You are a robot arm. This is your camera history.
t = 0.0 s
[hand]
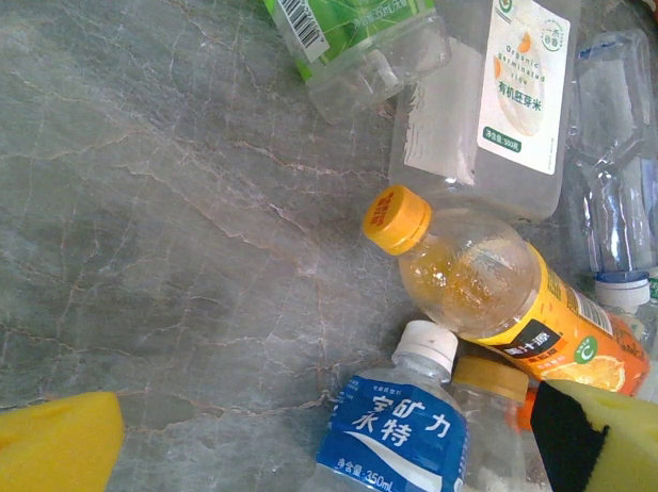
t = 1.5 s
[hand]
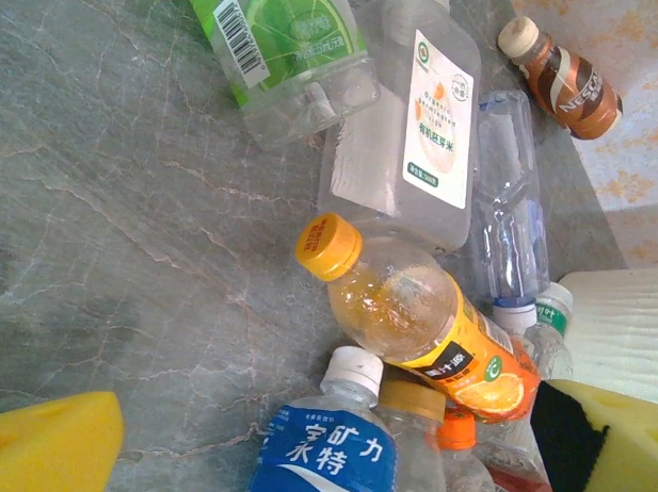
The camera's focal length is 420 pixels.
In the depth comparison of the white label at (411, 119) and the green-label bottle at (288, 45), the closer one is the green-label bottle.
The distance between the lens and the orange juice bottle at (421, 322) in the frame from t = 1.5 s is 0.211 m.
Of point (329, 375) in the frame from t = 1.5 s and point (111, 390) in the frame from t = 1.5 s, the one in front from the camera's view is point (111, 390) in the frame from t = 1.5 s.
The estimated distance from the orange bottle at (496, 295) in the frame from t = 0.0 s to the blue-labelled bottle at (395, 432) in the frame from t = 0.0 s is 0.079 m.
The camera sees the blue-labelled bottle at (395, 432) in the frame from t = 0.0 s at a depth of 0.181 m.
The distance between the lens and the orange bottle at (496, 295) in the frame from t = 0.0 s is 0.201 m.
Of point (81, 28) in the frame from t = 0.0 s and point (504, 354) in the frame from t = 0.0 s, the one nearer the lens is point (81, 28) in the frame from t = 0.0 s.
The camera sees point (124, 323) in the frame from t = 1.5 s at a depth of 0.171 m.
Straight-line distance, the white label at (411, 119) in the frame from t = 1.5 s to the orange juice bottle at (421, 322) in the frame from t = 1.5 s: 0.106 m.
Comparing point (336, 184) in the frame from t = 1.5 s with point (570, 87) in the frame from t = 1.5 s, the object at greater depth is point (570, 87) in the frame from t = 1.5 s.
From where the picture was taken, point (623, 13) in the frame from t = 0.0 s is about 0.351 m away.
